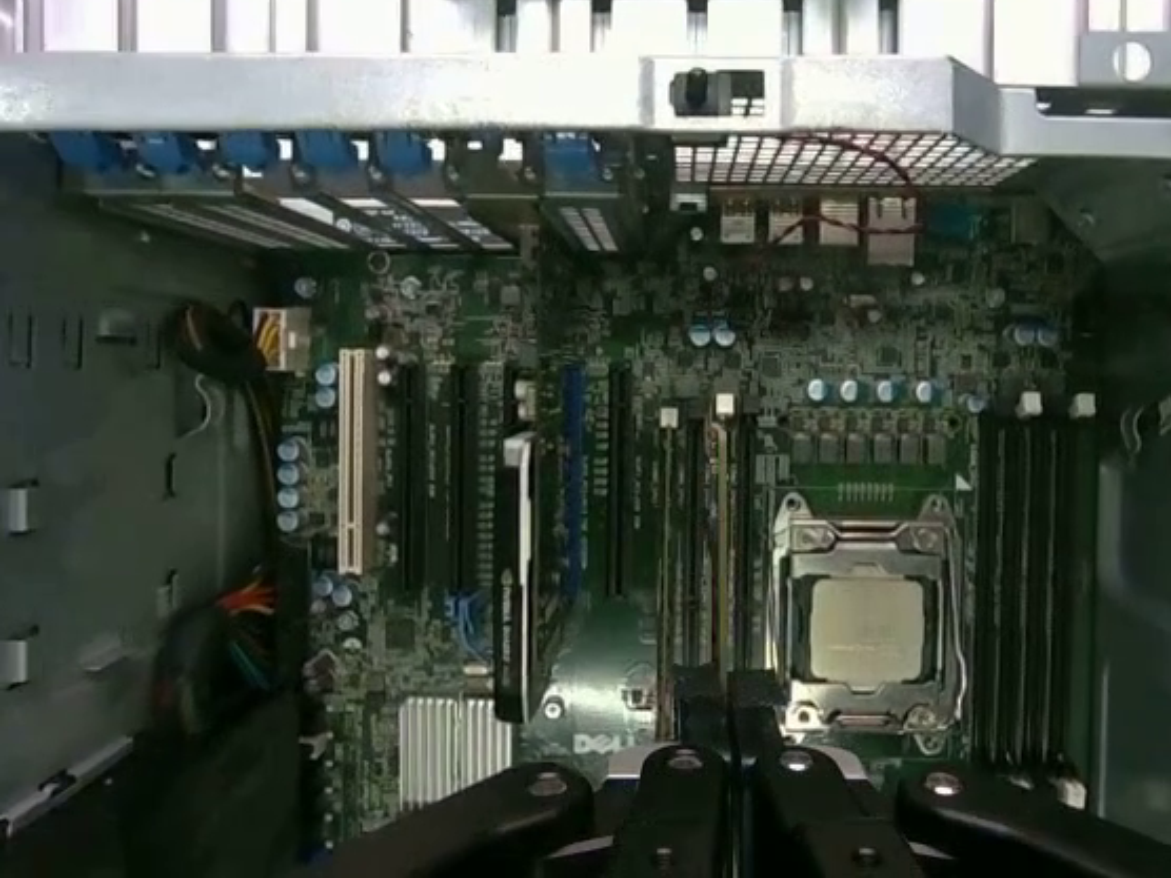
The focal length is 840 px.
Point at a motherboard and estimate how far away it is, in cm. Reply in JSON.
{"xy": [784, 441], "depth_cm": 32.7}
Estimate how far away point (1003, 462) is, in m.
0.325
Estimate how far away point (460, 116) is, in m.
0.176
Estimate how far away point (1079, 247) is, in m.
0.326
